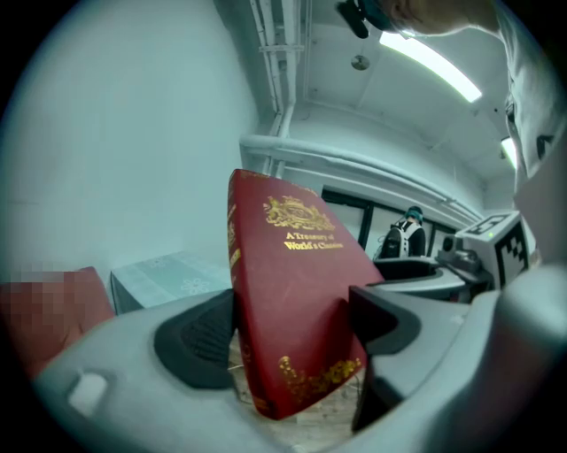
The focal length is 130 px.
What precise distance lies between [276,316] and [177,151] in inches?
46.56

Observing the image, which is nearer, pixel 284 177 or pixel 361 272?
pixel 361 272

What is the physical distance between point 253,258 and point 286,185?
10.6cm

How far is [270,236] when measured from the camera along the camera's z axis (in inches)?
4.24

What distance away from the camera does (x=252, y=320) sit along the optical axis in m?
0.063

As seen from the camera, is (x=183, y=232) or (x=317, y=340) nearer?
(x=317, y=340)

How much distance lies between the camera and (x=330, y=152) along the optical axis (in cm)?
139.3

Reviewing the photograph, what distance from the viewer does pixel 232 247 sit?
3.85 inches

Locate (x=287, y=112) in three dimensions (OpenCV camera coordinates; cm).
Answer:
(-0.5, -147.7, 142.0)

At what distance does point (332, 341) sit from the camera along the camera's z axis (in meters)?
0.070

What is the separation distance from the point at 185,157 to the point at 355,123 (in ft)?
7.716

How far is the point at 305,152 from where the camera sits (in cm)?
146.6

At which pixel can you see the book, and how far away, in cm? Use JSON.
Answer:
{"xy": [288, 301], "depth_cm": 7.9}

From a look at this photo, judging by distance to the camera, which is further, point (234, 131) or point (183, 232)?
point (234, 131)

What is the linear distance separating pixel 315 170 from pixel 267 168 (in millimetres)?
756

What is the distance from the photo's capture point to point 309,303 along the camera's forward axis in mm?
84

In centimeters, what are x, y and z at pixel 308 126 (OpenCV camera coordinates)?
(31.5, -151.5, 171.8)

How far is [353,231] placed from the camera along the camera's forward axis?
2.311 meters
